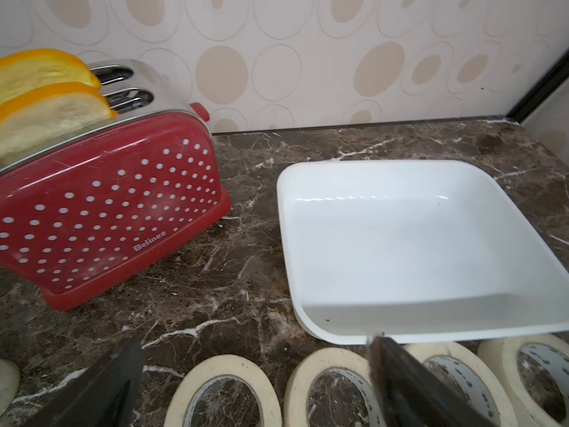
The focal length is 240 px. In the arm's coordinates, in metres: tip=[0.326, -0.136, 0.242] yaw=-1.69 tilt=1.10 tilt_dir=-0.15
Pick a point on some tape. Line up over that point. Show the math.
Tape: at (223, 367)
Spot straight below the gripper: (246, 381)
Gap right in the image ≈ -0.025 m
Gap up in the image ≈ 0.012 m
Image right, in the arm's axes = (cos(yaw), sin(yaw)) = (cos(-1.69), sin(-1.69)) = (-0.119, -0.993)
Image up, in the arm's axes = (-sin(yaw), cos(yaw)) = (0.993, -0.119)
Move = gap right · image right + gap up · image up = -0.025 · (-0.119, -0.993) + 0.012 · (0.993, -0.119) = (0.015, 0.023) m
Goal = tip + move = (0.326, -0.136) + (0.015, 0.023) = (0.341, -0.113) m
Length of the move = √(0.015² + 0.023²) = 0.027 m
Lined up before the move (within 0.02 m)? 0.027 ≥ 0.02, so no
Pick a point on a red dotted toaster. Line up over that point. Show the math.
Red dotted toaster: at (93, 203)
Spot straight below the gripper: (246, 381)
Gap right in the image ≈ -0.157 m
Gap up in the image ≈ 0.133 m
Image right, in the arm's axes = (cos(yaw), sin(yaw)) = (cos(-1.69), sin(-1.69)) = (-0.119, -0.993)
Image up, in the arm's axes = (-sin(yaw), cos(yaw)) = (0.993, -0.119)
Move = gap right · image right + gap up · image up = -0.157 · (-0.119, -0.993) + 0.133 · (0.993, -0.119) = (0.151, 0.140) m
Goal = tip + move = (0.326, -0.136) + (0.151, 0.140) = (0.477, 0.004) m
Length of the move = √(0.151² + 0.140²) = 0.206 m
Lined up before the move (within 0.02 m)? 0.206 ≥ 0.02, so no
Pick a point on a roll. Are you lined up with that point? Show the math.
Roll: at (479, 384)
Spot straight below the gripper: (246, 381)
Gap right in the image ≈ 0.259 m
Gap up in the image ≈ -0.003 m
Image right, in the arm's axes = (cos(yaw), sin(yaw)) = (cos(-1.69), sin(-1.69)) = (-0.119, -0.993)
Image up, in the arm's axes = (-sin(yaw), cos(yaw)) = (0.993, -0.119)
Move = gap right · image right + gap up · image up = 0.259 · (-0.119, -0.993) + (-0.003) · (0.993, -0.119) = (-0.034, -0.257) m
Goal = tip + move = (0.326, -0.136) + (-0.034, -0.257) = (0.292, -0.393) m
Length of the move = √((-0.034)² + (-0.257)²) = 0.259 m
Lined up (within 0.02 m)? 0.259 ≥ 0.02, so no
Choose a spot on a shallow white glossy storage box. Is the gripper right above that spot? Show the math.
Shallow white glossy storage box: at (418, 258)
Spot straight below the gripper: (246, 381)
Gap right in the image ≈ 0.268 m
Gap up in the image ≈ 0.153 m
Image right, in the arm's axes = (cos(yaw), sin(yaw)) = (cos(-1.69), sin(-1.69)) = (-0.119, -0.993)
Image up, in the arm's axes = (-sin(yaw), cos(yaw)) = (0.993, -0.119)
Move = gap right · image right + gap up · image up = 0.268 · (-0.119, -0.993) + 0.153 · (0.993, -0.119) = (0.120, -0.284) m
Goal = tip + move = (0.326, -0.136) + (0.120, -0.284) = (0.446, -0.420) m
Length of the move = √(0.120² + (-0.284)²) = 0.308 m
Lined up (within 0.02 m)? 0.308 ≥ 0.02, so no
